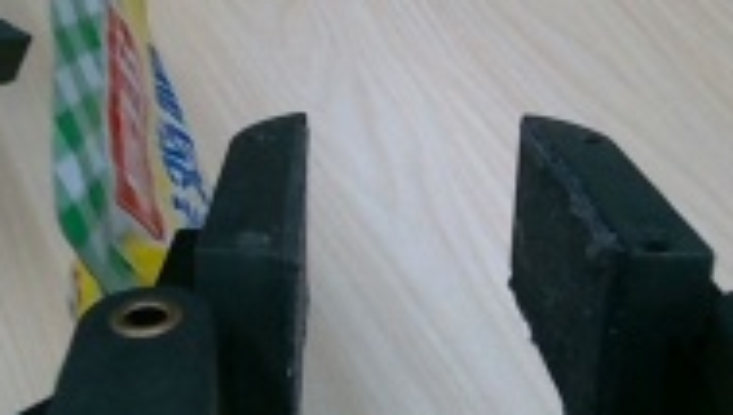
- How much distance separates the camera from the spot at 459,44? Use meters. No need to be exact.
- 0.39m.
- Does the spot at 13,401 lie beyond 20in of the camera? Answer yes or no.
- No.
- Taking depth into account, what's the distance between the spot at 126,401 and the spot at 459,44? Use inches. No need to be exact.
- 14in.
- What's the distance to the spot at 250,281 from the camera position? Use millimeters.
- 77mm.
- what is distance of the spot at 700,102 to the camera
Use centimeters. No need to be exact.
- 40cm.
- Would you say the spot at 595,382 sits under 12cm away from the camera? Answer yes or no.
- Yes.
